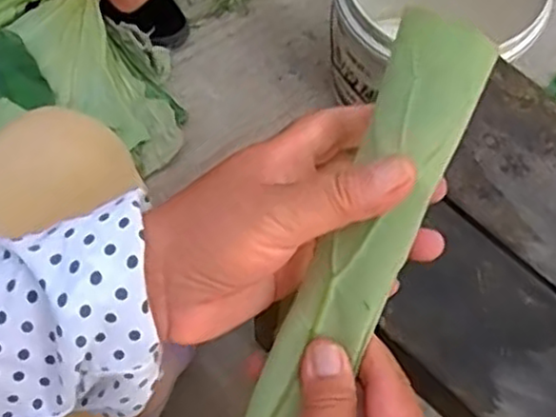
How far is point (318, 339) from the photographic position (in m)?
0.334

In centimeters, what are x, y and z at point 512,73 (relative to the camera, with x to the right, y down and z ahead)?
(19.1, -10.9, 60.0)

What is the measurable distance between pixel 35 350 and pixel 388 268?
16.1 centimetres

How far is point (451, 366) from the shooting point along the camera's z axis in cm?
49.6

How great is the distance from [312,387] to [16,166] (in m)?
0.345

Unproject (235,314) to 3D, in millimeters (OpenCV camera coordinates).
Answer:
(-21, 51, 332)

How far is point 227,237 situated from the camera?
293mm

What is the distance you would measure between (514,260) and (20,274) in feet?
1.230

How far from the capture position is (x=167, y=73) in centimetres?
115.0

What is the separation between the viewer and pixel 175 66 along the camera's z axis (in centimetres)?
116.4

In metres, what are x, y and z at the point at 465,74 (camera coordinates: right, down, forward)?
(0.076, -0.054, 0.297)

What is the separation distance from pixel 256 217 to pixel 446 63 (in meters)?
0.100

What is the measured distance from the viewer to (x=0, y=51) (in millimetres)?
1040

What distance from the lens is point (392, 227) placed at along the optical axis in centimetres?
31.0

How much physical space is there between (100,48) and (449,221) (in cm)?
71.7

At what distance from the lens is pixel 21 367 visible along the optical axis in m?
0.300

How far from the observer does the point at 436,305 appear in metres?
0.513
